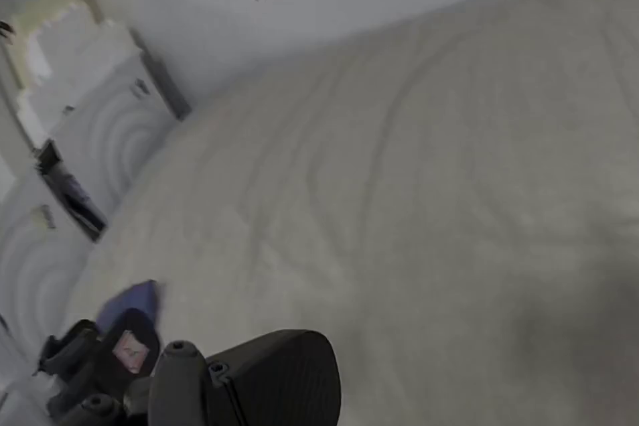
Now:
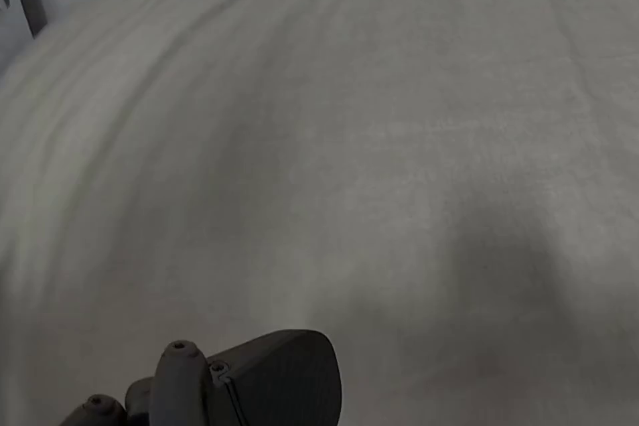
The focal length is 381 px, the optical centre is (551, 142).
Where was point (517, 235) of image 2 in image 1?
[606, 168]
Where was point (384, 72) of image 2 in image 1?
[536, 113]
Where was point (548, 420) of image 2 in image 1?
[620, 222]
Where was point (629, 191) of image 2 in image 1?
out of view
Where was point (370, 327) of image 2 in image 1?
[557, 203]
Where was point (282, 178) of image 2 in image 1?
[505, 163]
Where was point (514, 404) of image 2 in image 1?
[608, 218]
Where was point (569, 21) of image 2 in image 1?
[622, 71]
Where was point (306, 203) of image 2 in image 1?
[520, 170]
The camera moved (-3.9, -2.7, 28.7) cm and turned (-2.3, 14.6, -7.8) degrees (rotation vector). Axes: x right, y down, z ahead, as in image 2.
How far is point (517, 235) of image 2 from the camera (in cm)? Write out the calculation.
In image 1: (606, 168)
Lens distortion: small
Without the rotation = (606, 168) rotated by (2.3, -14.6, 7.8) degrees = (506, 153)
Parallax in y = 153 − 235 = -82 px
Pixels from centre = 153 − 142 = 11 px
Depth = (focal length × move down − pixels from centre × move ahead) / parallax = (381 × (-2.7) − 11 × 28.7) / (-82) = (-1028.7 − 315.7) / (-82) = -1344.4 / (-82) = 16.4 cm
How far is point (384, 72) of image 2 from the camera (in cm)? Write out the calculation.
In image 1: (536, 113)
Lens distortion: too large to triangulate
Depth ≈ 24.2 cm
